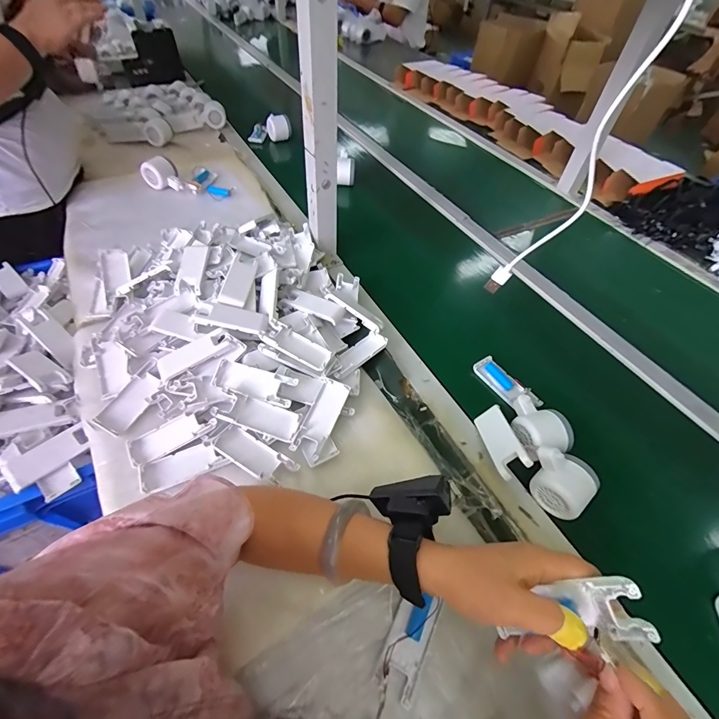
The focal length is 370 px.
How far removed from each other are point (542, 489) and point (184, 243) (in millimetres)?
653

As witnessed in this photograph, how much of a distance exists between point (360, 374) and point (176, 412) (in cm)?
24.7

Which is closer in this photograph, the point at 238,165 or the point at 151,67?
the point at 238,165

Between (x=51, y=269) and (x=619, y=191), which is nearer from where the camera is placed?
(x=51, y=269)

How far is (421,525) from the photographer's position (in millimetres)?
303

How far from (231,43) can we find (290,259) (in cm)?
216.3

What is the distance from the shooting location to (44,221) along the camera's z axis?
0.771 m

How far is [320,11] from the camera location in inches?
17.61

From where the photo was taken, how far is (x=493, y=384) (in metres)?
0.555

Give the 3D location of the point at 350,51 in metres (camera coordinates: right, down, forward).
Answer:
(-0.046, -1.563, 1.857)

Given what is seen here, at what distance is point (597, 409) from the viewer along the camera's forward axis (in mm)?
721

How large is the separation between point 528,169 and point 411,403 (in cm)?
83.5

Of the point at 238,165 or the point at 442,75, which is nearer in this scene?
the point at 238,165

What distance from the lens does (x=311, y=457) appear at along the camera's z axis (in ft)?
1.450

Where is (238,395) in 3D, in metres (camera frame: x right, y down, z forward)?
(-0.151, 0.045, 0.459)

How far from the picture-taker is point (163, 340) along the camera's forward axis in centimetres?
51.5

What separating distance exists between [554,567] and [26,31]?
111.2cm

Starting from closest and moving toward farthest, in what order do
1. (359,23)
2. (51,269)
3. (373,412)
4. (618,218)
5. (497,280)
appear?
(497,280) < (373,412) < (51,269) < (618,218) < (359,23)

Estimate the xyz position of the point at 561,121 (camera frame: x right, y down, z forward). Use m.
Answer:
(0.634, -0.749, 1.151)

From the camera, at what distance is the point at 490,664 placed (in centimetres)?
33.3

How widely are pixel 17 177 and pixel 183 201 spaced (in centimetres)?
27.5

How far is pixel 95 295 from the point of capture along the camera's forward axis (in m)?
0.579

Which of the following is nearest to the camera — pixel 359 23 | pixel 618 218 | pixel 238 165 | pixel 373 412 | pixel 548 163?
pixel 373 412
